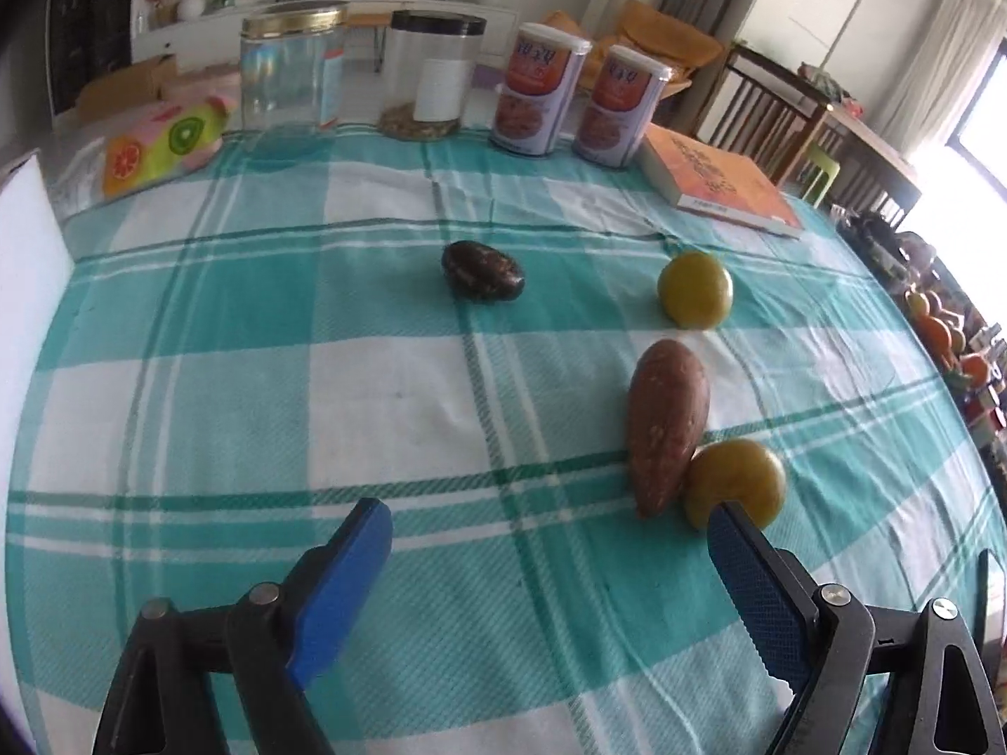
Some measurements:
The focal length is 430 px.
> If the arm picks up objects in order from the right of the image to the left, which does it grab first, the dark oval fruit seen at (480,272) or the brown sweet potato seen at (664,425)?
the brown sweet potato
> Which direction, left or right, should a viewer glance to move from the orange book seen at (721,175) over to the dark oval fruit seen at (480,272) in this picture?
left
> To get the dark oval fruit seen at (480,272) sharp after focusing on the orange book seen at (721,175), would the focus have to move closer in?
yes
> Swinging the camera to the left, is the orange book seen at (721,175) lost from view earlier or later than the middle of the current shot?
earlier
